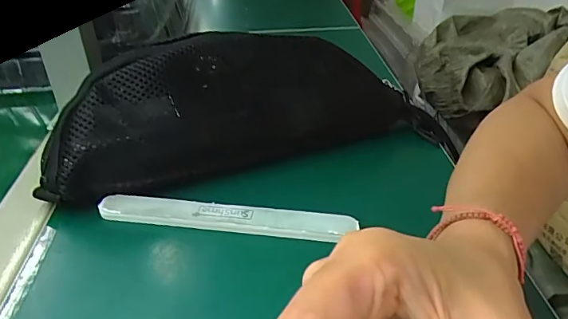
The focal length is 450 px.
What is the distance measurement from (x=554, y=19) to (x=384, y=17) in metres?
0.829

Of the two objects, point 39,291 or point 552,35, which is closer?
point 39,291

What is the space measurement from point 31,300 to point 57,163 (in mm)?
88

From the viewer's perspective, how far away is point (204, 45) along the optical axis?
327mm

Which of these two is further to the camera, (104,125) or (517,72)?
(517,72)

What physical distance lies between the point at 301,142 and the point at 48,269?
0.649 feet

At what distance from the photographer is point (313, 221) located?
0.954ft

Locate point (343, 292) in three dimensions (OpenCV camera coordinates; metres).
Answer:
(0.017, 0.037, 0.126)

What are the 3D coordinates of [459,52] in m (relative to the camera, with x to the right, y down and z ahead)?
(0.471, -0.287, 1.195)

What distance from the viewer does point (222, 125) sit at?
327 mm

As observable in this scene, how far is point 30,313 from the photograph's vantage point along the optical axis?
0.243m

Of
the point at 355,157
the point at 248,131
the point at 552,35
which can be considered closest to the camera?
the point at 248,131

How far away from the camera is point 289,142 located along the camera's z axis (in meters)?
0.353

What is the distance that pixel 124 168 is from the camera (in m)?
0.309

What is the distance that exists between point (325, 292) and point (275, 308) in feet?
0.433

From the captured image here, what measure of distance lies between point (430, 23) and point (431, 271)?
1.774 m

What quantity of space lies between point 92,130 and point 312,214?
0.510 feet

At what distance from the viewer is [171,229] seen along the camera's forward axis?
0.976 ft

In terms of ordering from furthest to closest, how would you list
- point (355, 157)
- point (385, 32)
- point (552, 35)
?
point (385, 32) > point (552, 35) > point (355, 157)

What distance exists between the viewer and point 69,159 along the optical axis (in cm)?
29.3

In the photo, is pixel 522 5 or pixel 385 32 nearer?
pixel 522 5

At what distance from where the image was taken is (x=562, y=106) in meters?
0.291

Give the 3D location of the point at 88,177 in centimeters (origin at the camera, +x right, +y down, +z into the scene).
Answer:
(-13.2, 1.2, 30.1)
